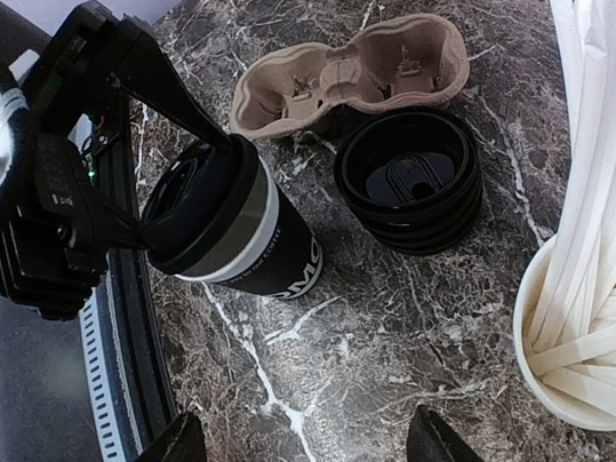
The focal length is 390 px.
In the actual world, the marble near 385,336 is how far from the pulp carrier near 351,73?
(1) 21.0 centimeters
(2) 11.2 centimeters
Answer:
1
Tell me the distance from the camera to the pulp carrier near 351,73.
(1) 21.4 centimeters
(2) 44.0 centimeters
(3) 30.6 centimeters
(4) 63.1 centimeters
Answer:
3
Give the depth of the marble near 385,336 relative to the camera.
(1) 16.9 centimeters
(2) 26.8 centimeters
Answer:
2
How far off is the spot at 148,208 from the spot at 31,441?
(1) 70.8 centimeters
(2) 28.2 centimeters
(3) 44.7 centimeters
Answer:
3
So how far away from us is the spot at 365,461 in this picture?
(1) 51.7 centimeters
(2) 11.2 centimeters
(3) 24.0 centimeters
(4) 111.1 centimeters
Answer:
3
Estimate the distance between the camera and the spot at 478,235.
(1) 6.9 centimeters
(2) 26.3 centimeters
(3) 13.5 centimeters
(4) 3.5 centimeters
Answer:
2
